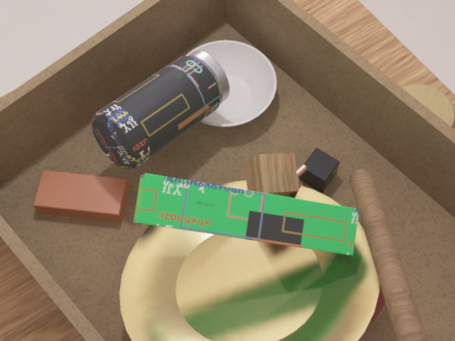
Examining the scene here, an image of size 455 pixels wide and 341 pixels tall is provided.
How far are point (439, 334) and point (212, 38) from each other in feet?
1.489

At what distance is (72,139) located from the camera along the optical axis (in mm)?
815

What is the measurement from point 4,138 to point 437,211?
0.486m

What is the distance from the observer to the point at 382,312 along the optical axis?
715 mm

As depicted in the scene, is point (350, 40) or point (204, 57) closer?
point (204, 57)

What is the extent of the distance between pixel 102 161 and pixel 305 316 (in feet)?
1.032

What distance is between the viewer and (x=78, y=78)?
2.469 feet

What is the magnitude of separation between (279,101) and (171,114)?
177 mm

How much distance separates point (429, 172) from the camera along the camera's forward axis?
74.2 centimetres

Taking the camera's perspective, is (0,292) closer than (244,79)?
Yes

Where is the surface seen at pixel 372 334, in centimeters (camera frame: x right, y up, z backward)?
(15.0, -17.0, -70.5)

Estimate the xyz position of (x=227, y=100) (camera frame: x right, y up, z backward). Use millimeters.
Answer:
(0, 86, -833)

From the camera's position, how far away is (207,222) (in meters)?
0.604

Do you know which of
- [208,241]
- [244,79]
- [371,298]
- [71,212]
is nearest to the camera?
[371,298]

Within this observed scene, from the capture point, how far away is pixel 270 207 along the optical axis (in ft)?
2.026

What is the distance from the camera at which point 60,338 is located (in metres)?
0.710

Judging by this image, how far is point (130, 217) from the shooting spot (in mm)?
769

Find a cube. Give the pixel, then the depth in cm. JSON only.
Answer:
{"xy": [320, 170], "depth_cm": 75.7}
